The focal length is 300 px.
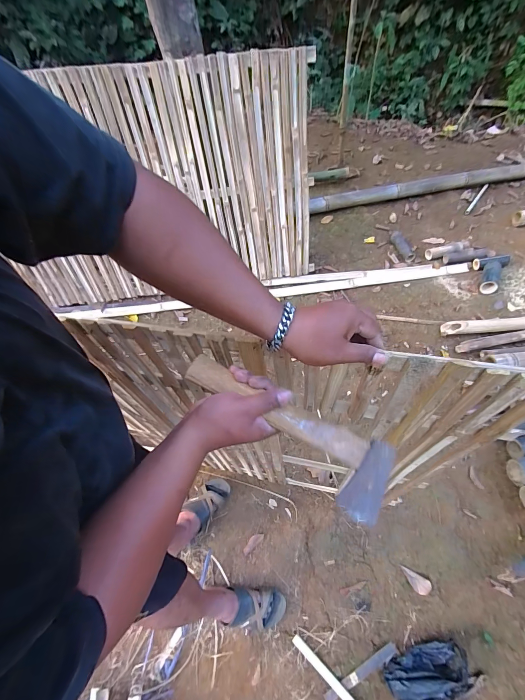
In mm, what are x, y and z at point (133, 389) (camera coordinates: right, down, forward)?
(-262, 90, 638)

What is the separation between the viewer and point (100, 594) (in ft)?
0.870

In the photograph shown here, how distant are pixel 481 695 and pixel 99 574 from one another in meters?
1.195

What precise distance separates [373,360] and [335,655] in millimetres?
1024

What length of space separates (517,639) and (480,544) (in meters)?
0.260

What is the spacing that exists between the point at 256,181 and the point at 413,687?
1928mm

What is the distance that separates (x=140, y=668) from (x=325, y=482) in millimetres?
792

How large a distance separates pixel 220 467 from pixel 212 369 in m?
0.906

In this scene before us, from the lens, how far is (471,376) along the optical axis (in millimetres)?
357

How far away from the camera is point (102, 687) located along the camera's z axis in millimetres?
823

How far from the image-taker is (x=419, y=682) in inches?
28.71

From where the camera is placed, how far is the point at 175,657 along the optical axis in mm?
855

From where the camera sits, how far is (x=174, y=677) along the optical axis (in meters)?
0.835

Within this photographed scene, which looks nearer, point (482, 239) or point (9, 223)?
point (9, 223)

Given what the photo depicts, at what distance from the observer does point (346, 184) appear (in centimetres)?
231.3

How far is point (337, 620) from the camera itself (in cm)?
86.1

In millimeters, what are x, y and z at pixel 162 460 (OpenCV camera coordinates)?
(-107, 124, 327)

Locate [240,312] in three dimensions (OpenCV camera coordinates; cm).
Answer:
(-2.1, -3.7, 33.4)

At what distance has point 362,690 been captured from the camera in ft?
2.539

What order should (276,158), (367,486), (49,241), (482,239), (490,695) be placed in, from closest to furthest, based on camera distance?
1. (49,241)
2. (367,486)
3. (490,695)
4. (276,158)
5. (482,239)

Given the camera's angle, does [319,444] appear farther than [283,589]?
No

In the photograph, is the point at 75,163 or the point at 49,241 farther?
the point at 49,241

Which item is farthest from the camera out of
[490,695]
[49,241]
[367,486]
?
[490,695]
